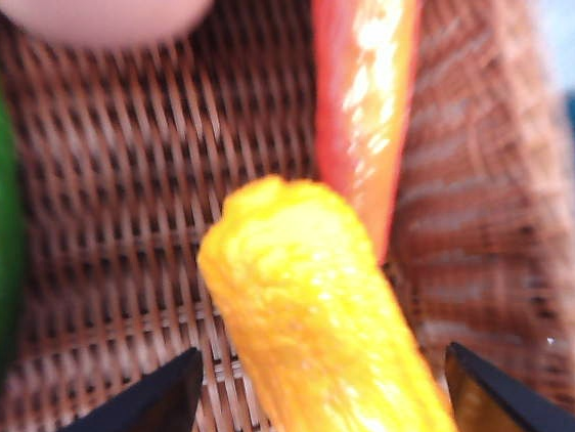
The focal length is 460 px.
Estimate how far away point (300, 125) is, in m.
0.164
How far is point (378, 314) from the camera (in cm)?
11.6
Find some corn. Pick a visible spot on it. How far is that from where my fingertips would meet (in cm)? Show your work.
Where the fingertips would meet: at (329, 357), depth ≈ 12.3 cm
Corn: at (327, 358), depth ≈ 11.2 cm
Forward = object depth − fingertip depth = 11.2 − 12.3 = -1.1 cm
Right of the fingertips ≈ -0.1 cm
Down from the fingertips ≈ -0.2 cm
Straight-line distance = √(forward² + right² + down²) = √((-1.1)² + (-0.1)² + (-0.2)²) = 1.1 cm
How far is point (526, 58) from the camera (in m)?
0.123
